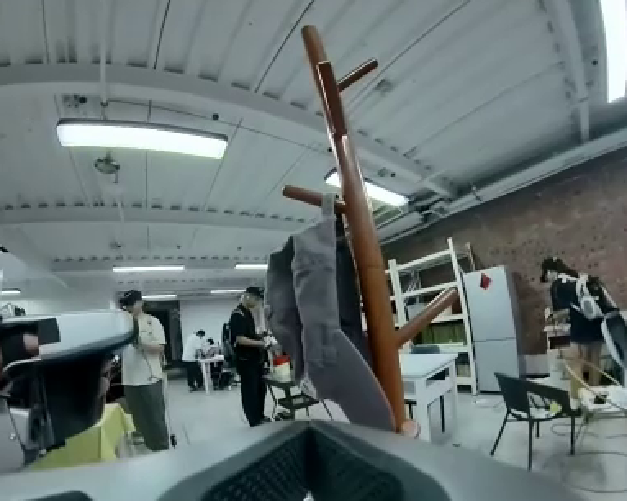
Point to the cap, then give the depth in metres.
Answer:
[318,300], 0.209 metres

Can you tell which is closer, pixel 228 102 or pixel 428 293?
pixel 228 102

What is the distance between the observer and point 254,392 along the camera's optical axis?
7.298 feet

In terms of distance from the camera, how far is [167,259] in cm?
400.6

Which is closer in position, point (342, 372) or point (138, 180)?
point (342, 372)

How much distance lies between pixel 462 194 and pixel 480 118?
4.195ft

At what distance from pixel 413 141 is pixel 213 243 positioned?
3102 mm

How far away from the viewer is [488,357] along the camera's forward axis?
2132mm

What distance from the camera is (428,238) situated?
3.47 metres

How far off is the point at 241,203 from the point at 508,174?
10.633 feet

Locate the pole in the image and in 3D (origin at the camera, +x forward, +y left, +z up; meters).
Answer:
[349, 210], at (0.278, -0.040, 0.045)

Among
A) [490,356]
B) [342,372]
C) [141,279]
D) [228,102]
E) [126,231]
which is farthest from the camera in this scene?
[141,279]

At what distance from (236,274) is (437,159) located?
3.64 meters

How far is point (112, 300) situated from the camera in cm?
377.9

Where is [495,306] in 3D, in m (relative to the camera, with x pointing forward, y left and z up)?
(2.182, -1.894, -0.513)

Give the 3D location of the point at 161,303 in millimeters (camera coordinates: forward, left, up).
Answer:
(4083, 2832, -893)

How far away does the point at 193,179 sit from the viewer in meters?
2.43

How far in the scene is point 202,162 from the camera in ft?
7.36

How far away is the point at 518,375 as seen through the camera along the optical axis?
1.85m
